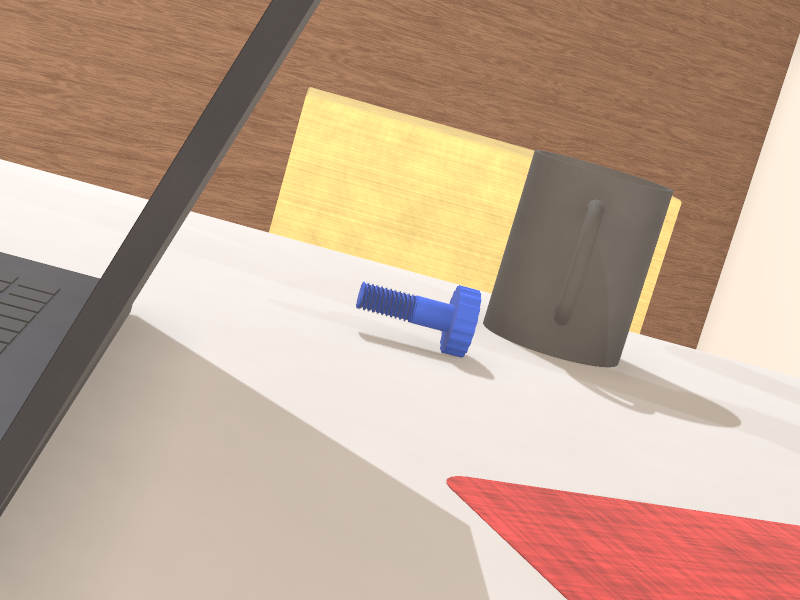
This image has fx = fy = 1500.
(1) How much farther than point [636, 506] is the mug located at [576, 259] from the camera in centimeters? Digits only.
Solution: 23.0
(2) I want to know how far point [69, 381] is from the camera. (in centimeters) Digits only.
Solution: 36.0
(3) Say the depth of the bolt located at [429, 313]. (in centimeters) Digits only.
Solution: 81.5
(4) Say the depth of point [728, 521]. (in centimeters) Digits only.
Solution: 64.8
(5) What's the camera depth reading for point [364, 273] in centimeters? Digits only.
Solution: 100.6
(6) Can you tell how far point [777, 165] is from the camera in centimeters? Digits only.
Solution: 501.6
